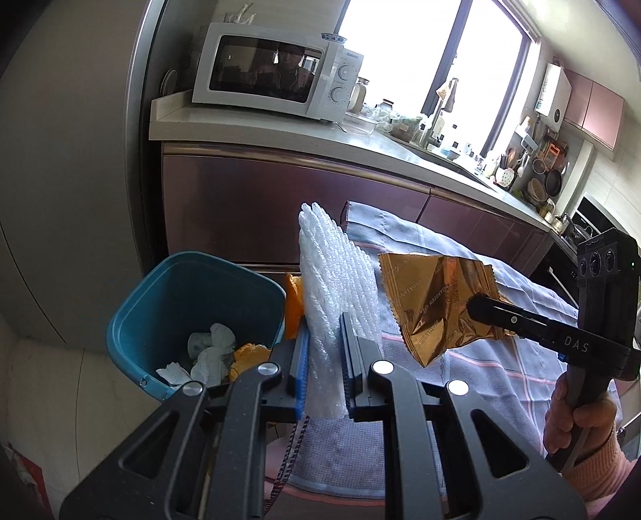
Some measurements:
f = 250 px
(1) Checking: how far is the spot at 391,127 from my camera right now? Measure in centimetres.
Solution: approximately 101.1 cm
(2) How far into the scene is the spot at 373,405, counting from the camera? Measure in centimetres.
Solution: approximately 6.3 cm
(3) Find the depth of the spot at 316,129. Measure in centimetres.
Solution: approximately 55.2 cm
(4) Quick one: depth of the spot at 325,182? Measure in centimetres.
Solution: approximately 56.4 cm
